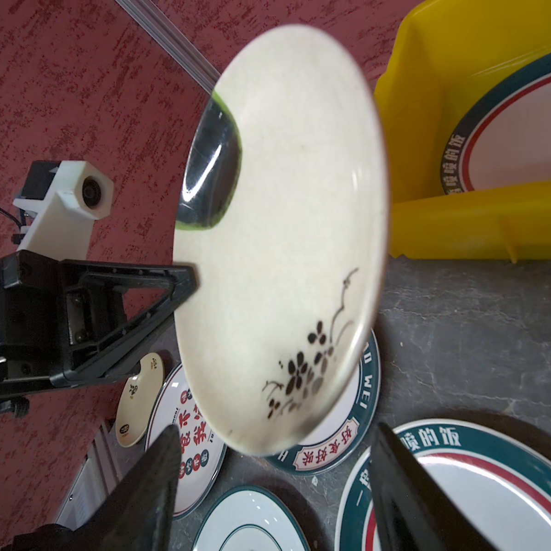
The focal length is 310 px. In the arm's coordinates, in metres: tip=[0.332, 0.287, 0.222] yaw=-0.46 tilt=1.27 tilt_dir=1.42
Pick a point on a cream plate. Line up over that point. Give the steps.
Cream plate: at (283, 205)
Going straight down, the gripper lands at: (280, 448)
Offset right in the image ≈ 0.020 m
Offset up in the image ≈ 0.076 m
Image right, in the arm's axes = (cos(yaw), sin(yaw)) = (cos(-0.46), sin(-0.46)) = (0.896, -0.444)
Image up, in the arm's axes = (-sin(yaw), cos(yaw)) = (0.444, 0.896)
Move = offset right × image right + offset up × image up = 0.020 × (0.896, -0.444) + 0.076 × (0.444, 0.896) = (0.052, 0.059) m
New position = tip + move = (0.332, 0.287) + (0.052, 0.059) = (0.384, 0.346) m
Distance to move = √(0.052² + 0.059²) = 0.079 m
Lined up to begin with (within 0.02 m)? 0.079 ≥ 0.02, so no
